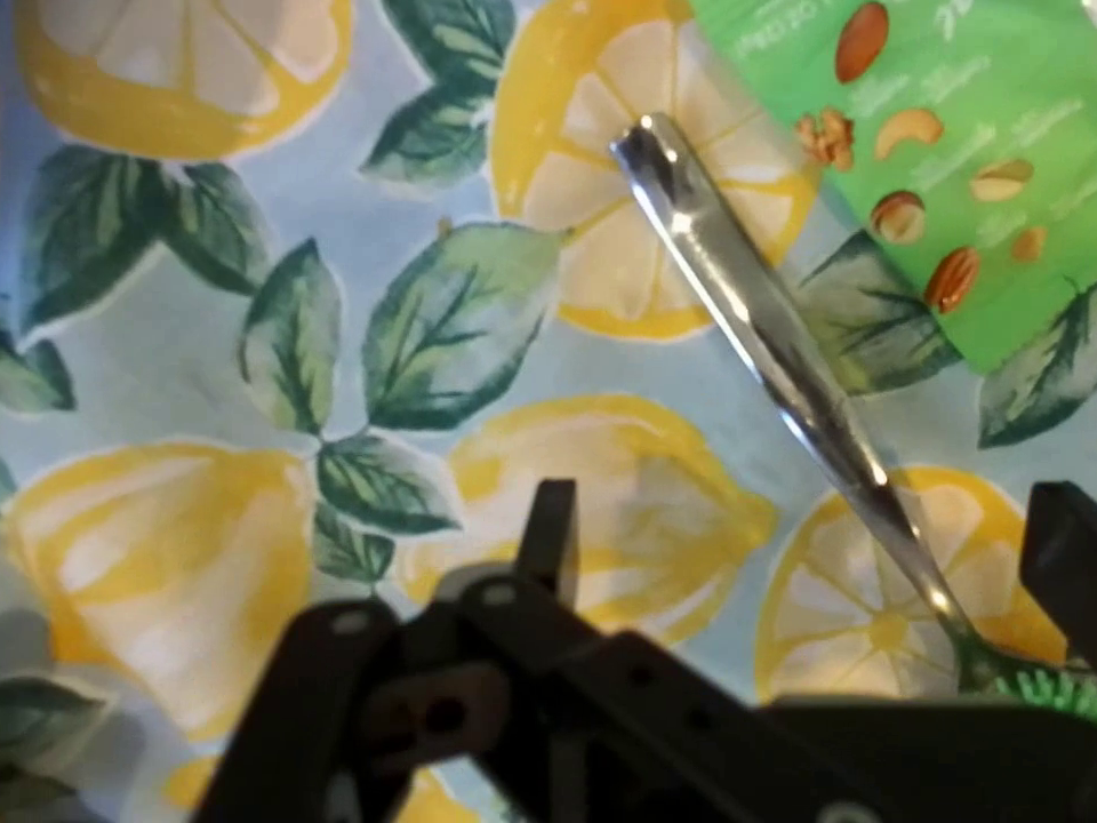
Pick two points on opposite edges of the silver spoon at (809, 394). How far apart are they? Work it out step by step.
Actual span ≈ 15.6 cm
Opposite edges: (626, 132), (1016, 689)
Apparent span = √((1016 − 626)² + (689 − 132)²) = 680 px
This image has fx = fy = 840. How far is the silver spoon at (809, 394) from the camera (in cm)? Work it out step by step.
Depth = focal length × actual span / apparent span = 840 × 15.6 / 680 = 19.3 cm
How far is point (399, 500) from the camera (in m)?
0.198
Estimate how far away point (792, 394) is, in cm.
18.9
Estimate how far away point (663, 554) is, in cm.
19.7
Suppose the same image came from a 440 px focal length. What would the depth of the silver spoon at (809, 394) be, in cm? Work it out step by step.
Depth = focal length × actual span / apparent span = 440 × 15.6 / 680 = 10.1 cm
